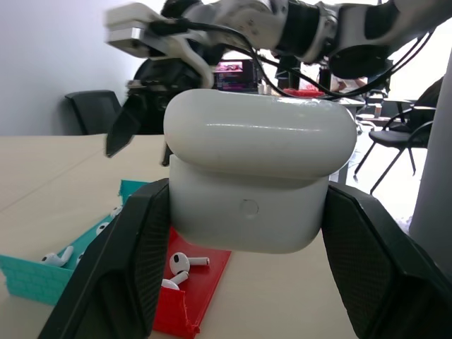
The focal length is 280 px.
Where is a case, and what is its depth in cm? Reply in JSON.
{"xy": [257, 176], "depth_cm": 8.3}
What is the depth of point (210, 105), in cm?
7.7
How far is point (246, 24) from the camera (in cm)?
30.7
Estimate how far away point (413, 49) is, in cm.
30.9
